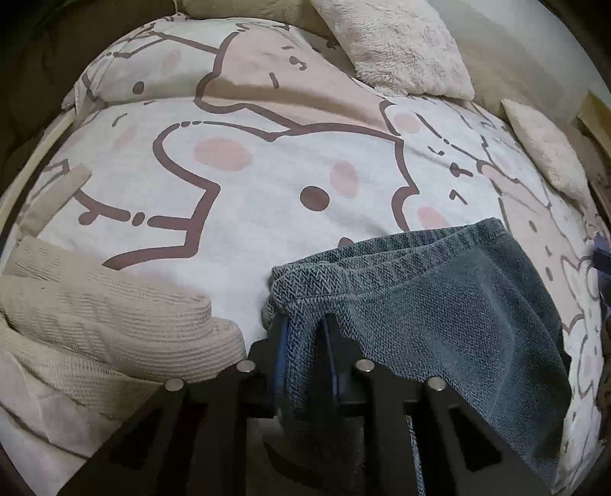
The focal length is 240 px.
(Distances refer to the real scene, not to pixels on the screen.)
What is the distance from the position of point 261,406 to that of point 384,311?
0.336 ft

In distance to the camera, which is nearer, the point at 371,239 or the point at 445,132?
the point at 371,239

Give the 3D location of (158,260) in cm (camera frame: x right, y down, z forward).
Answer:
(-10.1, 0.0, 14.2)

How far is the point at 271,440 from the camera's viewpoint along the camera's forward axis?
10.5cm

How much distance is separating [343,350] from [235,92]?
0.999 ft

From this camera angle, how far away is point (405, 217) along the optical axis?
0.200 metres

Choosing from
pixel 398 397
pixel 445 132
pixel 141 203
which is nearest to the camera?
pixel 398 397

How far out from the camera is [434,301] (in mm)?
151

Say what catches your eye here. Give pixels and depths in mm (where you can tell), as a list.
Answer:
- blue-grey trousers (439, 305): 149 mm
- bed (248, 183): 187 mm
- beige ribbed knit garment (95, 316)

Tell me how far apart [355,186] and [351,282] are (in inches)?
4.11

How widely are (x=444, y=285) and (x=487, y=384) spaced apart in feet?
0.292

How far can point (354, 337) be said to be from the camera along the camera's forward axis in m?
0.126

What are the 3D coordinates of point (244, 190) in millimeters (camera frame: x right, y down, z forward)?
(-48, -58, 184)

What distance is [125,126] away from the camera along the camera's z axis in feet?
0.642

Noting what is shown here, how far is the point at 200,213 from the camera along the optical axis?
0.167 metres

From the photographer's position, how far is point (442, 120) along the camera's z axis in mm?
325

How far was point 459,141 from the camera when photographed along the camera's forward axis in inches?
11.68

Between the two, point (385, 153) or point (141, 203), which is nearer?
point (141, 203)
